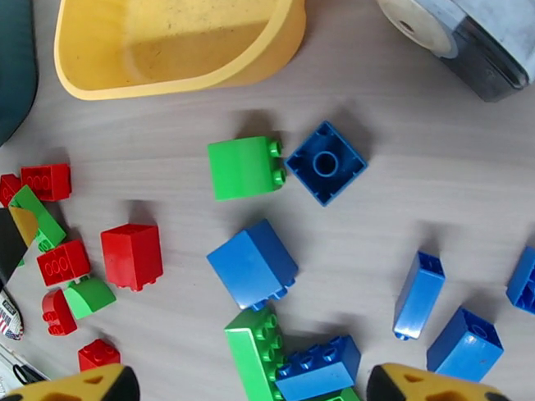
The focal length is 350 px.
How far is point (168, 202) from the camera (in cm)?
23.8
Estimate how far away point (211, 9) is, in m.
0.195
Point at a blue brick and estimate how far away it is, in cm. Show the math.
Location: (326, 163)
Endpoints: (304, 141), (347, 186)
Size in pixels = sqrt((347 - 304)^2 + (186 - 141)^2) = 62 px
Actual size: about 3.1 cm
Distance = focal length * actual size / size in pixels = 350 * 3.1 / 62 = 17.5 cm
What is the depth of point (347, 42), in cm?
17.3
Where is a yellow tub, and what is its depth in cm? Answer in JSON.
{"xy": [145, 29], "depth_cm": 21.6}
